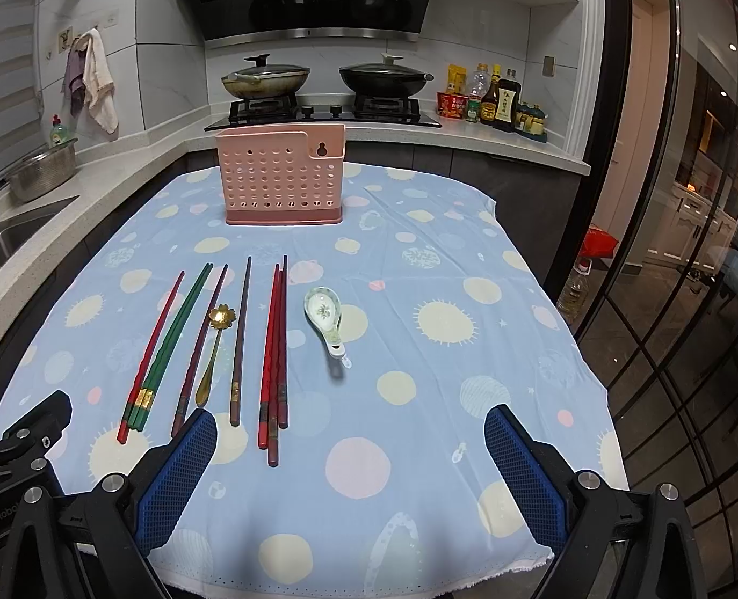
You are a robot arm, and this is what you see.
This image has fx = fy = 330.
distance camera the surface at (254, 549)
Approx. 6.2 inches.

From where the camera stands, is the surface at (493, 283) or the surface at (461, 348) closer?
The surface at (461, 348).

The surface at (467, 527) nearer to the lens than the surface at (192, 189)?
Yes.

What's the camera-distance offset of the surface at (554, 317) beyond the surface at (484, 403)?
Approx. 4.1 inches.

